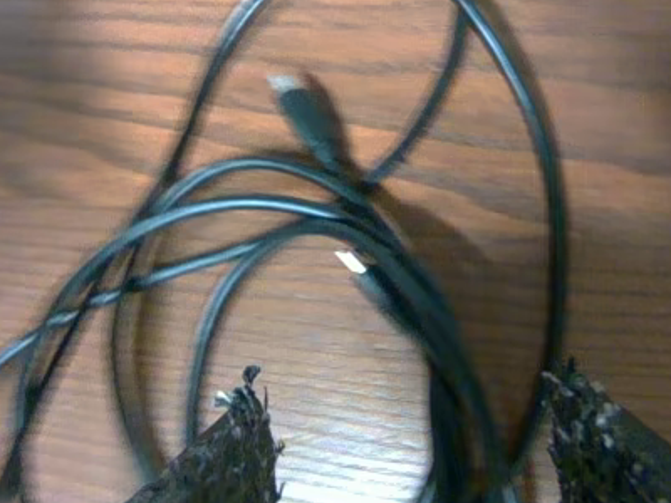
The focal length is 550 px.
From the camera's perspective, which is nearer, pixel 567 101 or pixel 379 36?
pixel 567 101

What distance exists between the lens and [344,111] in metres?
0.175

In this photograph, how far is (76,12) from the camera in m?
0.222

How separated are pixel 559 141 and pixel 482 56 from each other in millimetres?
37

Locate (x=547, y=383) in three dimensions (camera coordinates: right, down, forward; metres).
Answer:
(0.056, 0.035, 0.139)

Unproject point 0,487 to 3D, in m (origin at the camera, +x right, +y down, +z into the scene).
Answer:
(-0.105, 0.075, 0.185)

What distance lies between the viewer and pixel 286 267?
0.170m

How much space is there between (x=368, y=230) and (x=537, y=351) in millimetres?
58

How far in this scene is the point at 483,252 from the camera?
0.497ft

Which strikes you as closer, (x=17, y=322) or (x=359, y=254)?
(x=359, y=254)

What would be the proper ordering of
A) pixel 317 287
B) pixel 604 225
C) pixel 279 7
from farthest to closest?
pixel 279 7, pixel 317 287, pixel 604 225

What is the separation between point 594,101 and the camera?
0.150m

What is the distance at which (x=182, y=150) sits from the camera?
19.2 cm

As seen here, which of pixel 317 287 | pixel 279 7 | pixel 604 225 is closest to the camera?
pixel 604 225

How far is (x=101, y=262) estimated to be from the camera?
191 mm

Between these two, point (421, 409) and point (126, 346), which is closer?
point (421, 409)

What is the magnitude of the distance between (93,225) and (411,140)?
11.3 centimetres

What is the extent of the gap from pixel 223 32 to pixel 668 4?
0.146 metres

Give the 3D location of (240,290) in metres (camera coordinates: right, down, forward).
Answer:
(-0.029, 0.012, 0.173)

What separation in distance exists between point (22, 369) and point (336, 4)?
16.1cm

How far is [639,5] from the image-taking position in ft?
0.499

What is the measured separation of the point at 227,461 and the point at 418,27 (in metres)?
0.145

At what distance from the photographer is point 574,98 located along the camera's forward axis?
0.501 ft
